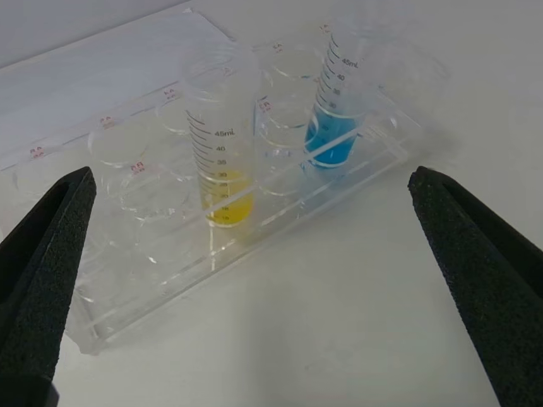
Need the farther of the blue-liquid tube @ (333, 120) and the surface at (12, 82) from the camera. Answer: The surface at (12, 82)
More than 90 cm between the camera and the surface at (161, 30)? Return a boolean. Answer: False
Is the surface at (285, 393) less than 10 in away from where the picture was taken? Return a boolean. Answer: True
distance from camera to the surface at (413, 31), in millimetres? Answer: Approx. 392 mm
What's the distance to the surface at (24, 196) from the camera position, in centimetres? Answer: Approx. 25 cm
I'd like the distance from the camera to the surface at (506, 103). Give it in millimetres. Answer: Approx. 346 mm
